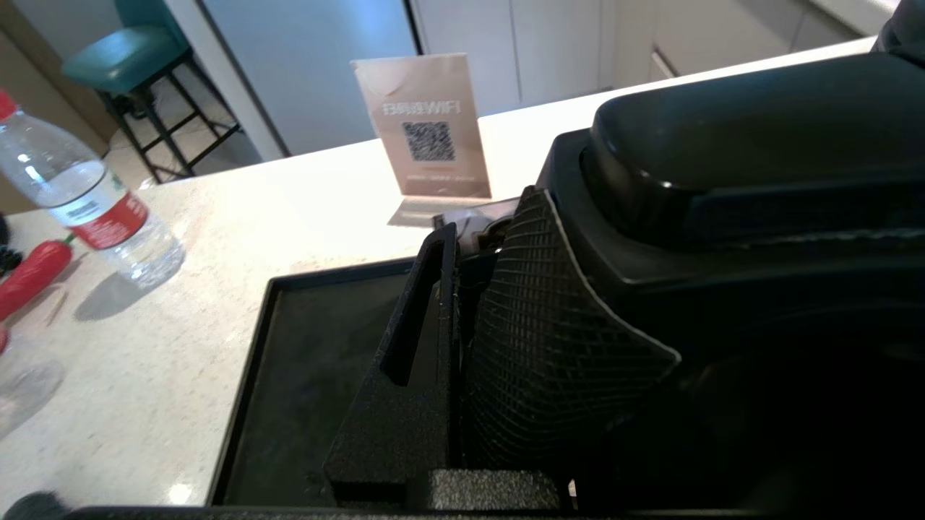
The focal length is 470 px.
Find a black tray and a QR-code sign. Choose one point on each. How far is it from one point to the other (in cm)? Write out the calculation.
Black tray: pixel (329, 308), depth ≈ 43.1 cm
QR-code sign: pixel (428, 139), depth ≈ 43.3 cm
Difference across the image ≈ 18.1 cm
Depth difference = 43.3 − 43.1 = 0.2 cm
Distance = √(difference across the image² + depth difference²) = √(18.1² + 0.2²) = 18.1 cm
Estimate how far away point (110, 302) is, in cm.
49.4
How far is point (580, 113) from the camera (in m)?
0.555
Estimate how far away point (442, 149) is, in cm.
43.9
